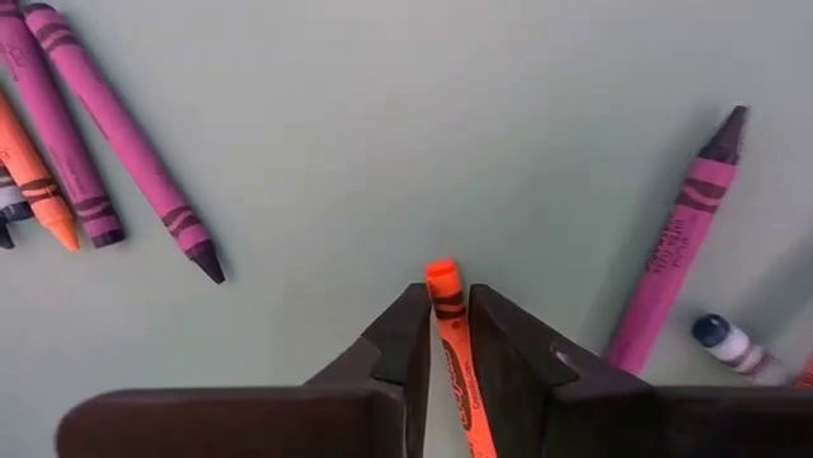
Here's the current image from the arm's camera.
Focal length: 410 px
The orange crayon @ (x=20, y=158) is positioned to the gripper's left.
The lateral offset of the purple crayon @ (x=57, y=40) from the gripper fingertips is 10 cm to the left.
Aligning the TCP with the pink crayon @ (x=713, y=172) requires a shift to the right.
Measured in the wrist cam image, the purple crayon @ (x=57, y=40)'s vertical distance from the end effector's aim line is 7 cm up.
